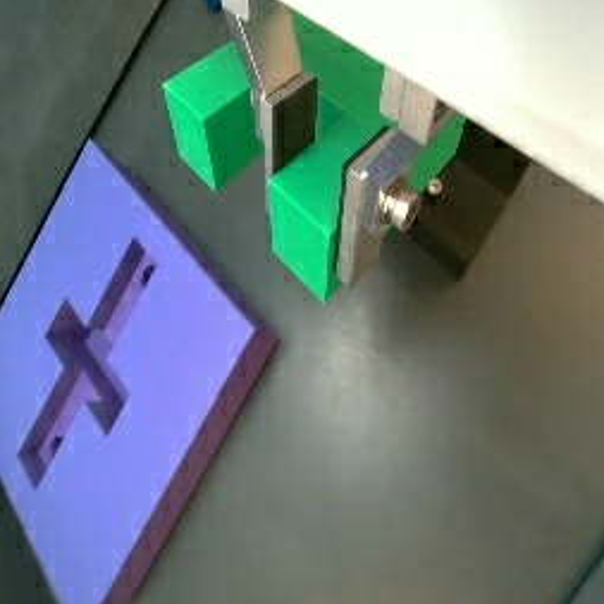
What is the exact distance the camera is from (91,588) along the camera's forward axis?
0.946 feet

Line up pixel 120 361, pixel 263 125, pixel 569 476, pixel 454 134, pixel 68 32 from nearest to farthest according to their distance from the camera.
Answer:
pixel 263 125
pixel 454 134
pixel 569 476
pixel 120 361
pixel 68 32

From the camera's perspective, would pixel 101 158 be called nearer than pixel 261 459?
No

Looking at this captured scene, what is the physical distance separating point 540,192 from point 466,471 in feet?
0.544

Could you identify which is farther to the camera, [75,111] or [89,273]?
[75,111]

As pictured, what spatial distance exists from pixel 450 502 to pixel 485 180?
0.600 feet

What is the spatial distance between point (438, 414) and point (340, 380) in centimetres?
7.7

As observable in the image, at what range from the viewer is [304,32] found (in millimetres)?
208

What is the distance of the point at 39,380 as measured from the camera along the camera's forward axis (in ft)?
1.093

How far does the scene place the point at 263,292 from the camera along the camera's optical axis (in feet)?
1.108

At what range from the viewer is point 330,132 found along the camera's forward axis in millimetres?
164

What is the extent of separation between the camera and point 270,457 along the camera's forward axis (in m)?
0.315

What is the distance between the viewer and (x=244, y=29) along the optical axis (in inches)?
4.81

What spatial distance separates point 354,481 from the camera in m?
0.293

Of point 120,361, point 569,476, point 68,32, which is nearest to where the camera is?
point 569,476

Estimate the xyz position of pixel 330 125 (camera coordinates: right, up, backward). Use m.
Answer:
(0.014, 0.063, -0.177)

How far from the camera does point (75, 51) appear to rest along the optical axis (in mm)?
397

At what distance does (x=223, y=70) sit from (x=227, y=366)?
0.509ft

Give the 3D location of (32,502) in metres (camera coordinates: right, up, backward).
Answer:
(-0.234, -0.131, -0.317)

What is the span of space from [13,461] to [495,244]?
434 millimetres

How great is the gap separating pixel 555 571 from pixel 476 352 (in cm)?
11.7

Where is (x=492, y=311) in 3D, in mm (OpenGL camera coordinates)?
(143, -5, -280)
